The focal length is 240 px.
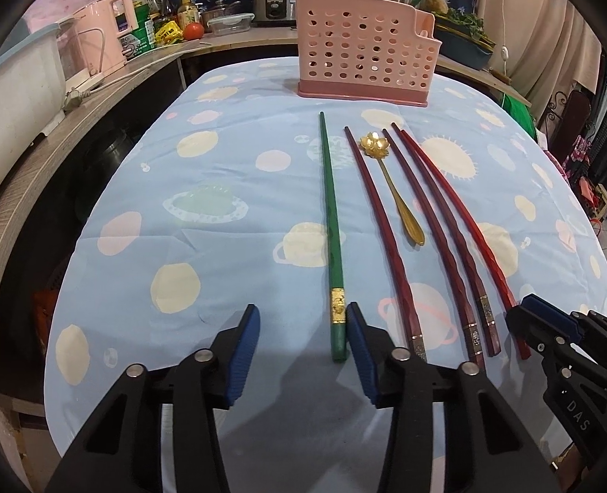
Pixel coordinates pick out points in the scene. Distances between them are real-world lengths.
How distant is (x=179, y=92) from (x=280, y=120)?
47.9 cm

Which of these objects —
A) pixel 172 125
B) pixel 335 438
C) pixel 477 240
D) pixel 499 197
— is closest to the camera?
pixel 335 438

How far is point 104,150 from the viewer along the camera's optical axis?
336 millimetres

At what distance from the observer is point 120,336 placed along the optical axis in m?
0.11

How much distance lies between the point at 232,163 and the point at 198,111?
145 mm

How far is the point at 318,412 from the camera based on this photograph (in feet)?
0.32

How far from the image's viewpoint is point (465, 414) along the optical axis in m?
0.04

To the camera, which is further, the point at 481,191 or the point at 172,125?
the point at 172,125

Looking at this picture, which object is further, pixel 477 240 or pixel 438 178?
pixel 438 178

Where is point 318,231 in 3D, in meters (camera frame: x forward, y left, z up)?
(0.155, -0.010, 0.010)

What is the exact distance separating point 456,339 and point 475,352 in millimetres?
16

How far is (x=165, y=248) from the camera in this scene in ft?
0.48

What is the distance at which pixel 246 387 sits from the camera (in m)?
0.10

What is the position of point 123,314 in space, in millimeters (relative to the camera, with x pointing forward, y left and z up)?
(121, 117, -44)

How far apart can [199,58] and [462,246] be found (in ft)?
2.46

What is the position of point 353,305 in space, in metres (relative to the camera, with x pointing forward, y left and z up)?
(0.116, -0.025, -0.029)

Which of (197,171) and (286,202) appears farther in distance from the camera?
(197,171)

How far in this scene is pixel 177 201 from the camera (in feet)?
0.56

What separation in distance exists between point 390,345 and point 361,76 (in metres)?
0.30

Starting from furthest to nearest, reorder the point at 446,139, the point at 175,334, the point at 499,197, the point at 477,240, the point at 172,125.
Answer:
1. the point at 172,125
2. the point at 446,139
3. the point at 499,197
4. the point at 477,240
5. the point at 175,334

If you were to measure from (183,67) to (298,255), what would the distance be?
66.5cm

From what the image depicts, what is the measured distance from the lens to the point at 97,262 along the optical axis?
140 mm

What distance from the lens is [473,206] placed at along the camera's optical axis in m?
0.17
